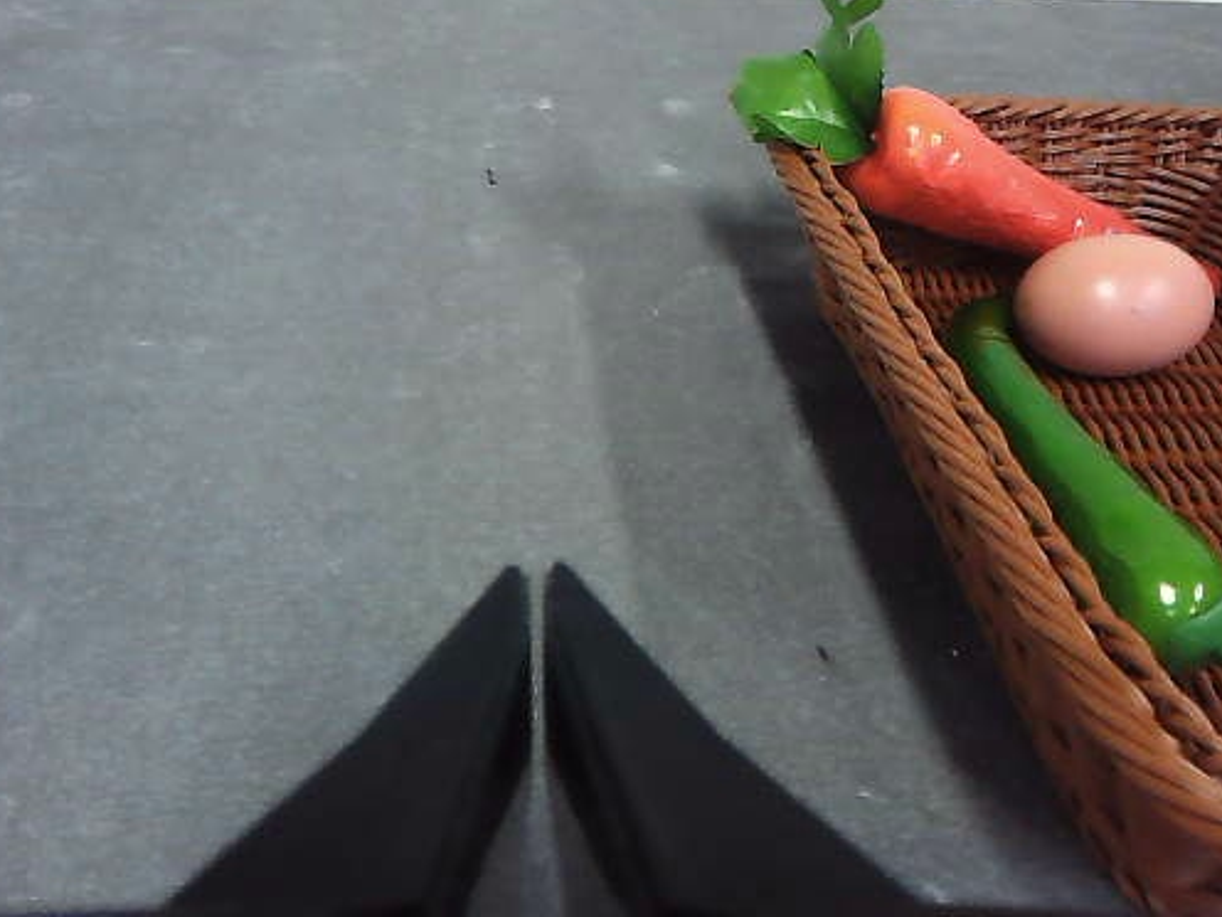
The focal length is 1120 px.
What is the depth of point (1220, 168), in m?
0.41
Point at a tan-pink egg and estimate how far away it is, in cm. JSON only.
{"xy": [1117, 301], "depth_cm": 33.3}
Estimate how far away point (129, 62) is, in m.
0.56
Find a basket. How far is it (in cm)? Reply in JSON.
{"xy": [1013, 476], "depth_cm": 23.1}
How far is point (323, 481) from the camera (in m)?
0.31
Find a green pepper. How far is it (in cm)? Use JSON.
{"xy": [1102, 511], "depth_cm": 25.8}
